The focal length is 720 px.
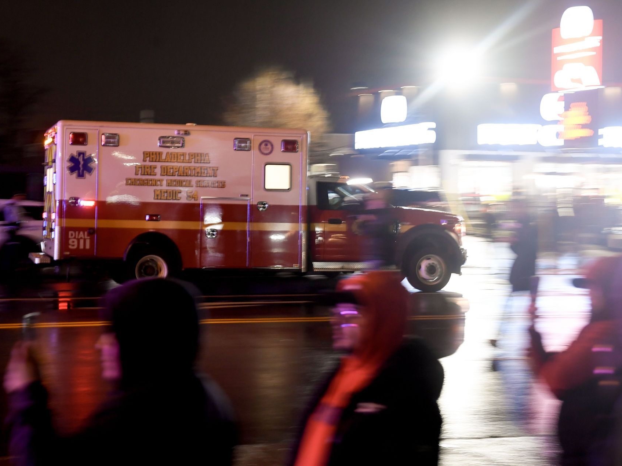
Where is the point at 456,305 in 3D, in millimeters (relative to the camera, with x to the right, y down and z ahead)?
(2406, 1197, 11923)

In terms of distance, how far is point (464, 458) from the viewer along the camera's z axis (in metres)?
4.78

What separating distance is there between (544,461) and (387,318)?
2.99 meters

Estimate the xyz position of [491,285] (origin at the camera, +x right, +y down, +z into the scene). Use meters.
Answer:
(3.78, 1.09, 15.07)

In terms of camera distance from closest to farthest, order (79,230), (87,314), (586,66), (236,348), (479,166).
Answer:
1. (236,348)
2. (87,314)
3. (79,230)
4. (586,66)
5. (479,166)

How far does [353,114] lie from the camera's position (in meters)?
50.1

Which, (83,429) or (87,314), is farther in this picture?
(87,314)

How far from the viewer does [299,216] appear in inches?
514

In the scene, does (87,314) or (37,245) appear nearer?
(87,314)

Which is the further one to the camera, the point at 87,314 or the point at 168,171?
the point at 168,171

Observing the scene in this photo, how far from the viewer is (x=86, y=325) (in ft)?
31.3

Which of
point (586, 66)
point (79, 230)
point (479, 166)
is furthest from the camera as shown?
point (479, 166)

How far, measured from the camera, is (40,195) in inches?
737

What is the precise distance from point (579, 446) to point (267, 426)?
10.4 ft

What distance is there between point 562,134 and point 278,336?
23200 millimetres

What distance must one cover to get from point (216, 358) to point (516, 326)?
4.50m

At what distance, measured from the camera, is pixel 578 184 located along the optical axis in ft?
111

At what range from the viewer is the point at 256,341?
8.78 meters

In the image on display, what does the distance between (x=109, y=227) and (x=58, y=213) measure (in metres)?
0.92

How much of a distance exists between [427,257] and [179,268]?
454 cm

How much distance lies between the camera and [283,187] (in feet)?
42.7

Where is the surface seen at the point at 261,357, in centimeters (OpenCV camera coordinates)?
(-54, 138, 792)

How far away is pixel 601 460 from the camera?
8.13 feet
